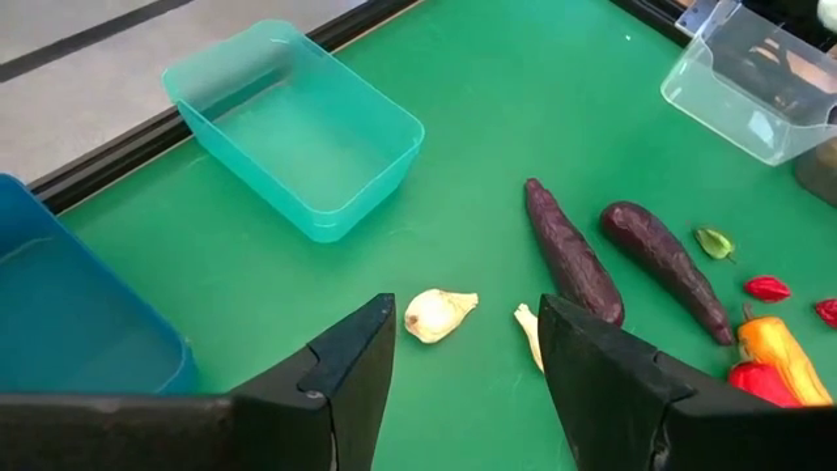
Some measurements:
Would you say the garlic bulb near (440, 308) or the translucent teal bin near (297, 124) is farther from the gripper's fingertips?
The translucent teal bin.
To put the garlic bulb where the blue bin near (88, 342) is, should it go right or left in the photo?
Left.
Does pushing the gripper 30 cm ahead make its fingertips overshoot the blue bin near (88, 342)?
Yes.
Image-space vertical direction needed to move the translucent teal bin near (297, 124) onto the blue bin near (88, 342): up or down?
Down.
